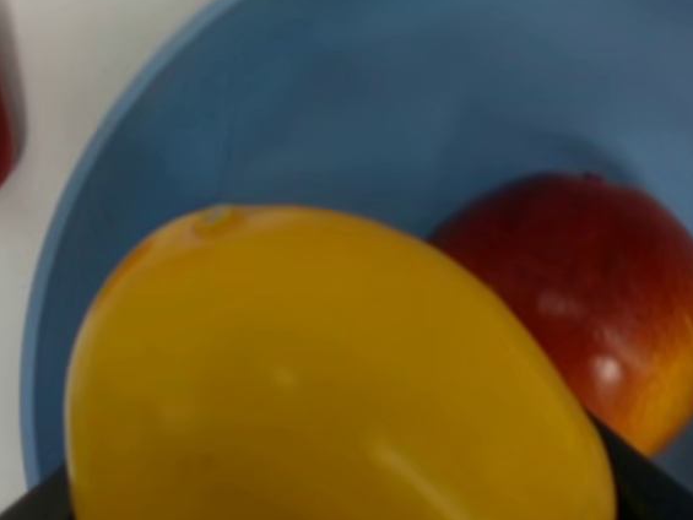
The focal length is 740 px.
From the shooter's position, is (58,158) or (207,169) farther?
(58,158)

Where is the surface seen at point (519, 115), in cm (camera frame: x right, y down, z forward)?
(5.0, -4.1, 21.5)

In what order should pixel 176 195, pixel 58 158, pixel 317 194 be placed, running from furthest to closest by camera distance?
pixel 58 158, pixel 317 194, pixel 176 195

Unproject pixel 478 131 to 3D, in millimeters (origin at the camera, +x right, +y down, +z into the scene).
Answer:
(39, -37, 218)

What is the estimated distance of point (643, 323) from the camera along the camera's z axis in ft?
0.55

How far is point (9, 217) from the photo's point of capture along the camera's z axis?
26.2 centimetres

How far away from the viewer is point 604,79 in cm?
20.5

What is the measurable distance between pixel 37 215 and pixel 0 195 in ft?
0.05

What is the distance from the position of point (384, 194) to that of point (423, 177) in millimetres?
13

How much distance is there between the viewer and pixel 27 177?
10.33 inches

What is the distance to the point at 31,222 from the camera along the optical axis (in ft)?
0.86

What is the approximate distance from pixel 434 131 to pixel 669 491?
13.5 centimetres

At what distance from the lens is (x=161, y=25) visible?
258 mm

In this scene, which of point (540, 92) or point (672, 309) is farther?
point (540, 92)

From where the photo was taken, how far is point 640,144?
21.0cm

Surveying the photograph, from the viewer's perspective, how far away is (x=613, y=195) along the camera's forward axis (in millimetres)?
180

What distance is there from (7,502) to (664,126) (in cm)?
18.4

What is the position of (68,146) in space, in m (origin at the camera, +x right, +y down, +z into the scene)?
(-0.099, -0.040, 0.263)

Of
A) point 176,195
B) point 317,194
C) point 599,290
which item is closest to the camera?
point 599,290

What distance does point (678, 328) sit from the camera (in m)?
0.17

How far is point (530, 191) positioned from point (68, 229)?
0.11 m

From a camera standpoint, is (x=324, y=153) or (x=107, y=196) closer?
(x=107, y=196)

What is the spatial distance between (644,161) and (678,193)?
0.01 metres
